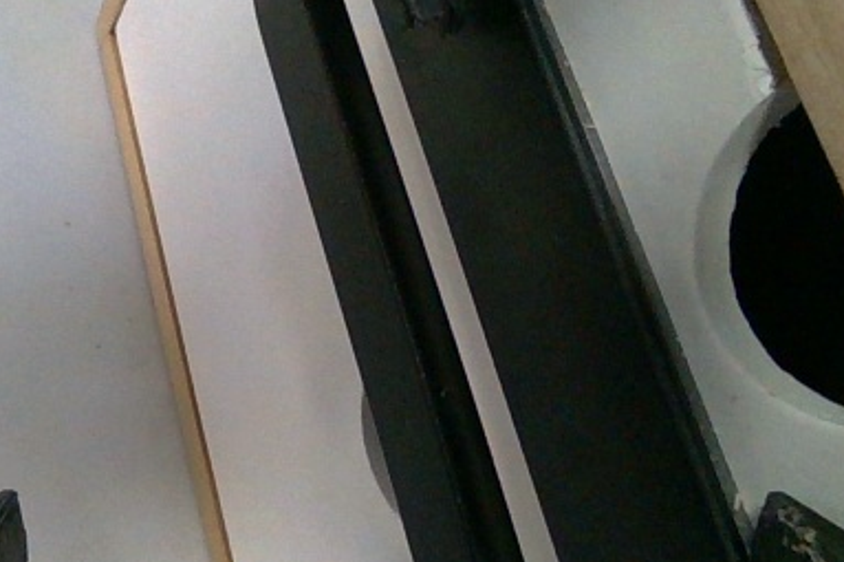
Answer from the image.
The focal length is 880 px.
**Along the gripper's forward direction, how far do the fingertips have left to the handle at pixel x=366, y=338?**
approx. 2.0cm

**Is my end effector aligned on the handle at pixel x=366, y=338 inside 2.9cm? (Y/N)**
Y

